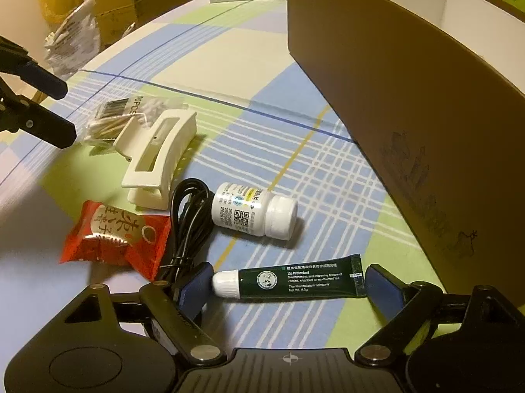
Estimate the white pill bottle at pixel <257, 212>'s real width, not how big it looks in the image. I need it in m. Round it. about 0.03 m
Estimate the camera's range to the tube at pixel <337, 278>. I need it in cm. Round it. about 15 cm
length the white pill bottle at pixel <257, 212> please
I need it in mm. about 49 mm
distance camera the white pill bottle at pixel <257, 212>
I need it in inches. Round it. about 6 in
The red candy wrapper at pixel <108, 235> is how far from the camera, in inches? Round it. about 6 in
